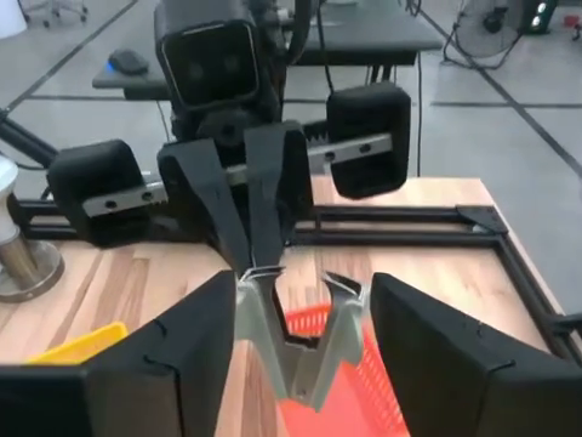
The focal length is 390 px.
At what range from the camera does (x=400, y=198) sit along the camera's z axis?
680mm

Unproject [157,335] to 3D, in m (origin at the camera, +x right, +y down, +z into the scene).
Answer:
(-0.024, 0.021, 0.068)

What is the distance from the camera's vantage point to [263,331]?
0.454 ft

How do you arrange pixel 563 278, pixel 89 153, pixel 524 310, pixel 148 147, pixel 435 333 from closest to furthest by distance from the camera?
pixel 435 333 → pixel 89 153 → pixel 524 310 → pixel 563 278 → pixel 148 147

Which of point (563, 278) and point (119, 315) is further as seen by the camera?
point (563, 278)

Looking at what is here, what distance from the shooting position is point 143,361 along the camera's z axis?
5.9cm

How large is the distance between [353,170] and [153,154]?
2.305 meters

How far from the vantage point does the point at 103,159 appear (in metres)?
0.192

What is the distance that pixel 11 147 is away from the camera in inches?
18.67

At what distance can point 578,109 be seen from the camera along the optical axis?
301.5 cm

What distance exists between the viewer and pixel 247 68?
199 millimetres

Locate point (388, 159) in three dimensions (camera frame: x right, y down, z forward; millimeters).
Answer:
(54, -33, 224)

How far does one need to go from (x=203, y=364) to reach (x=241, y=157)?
151 mm

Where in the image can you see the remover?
(291, 334)

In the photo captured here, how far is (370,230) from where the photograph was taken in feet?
1.981

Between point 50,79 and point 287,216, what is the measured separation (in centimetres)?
370.5

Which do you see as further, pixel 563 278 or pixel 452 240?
pixel 563 278

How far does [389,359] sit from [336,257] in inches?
19.19
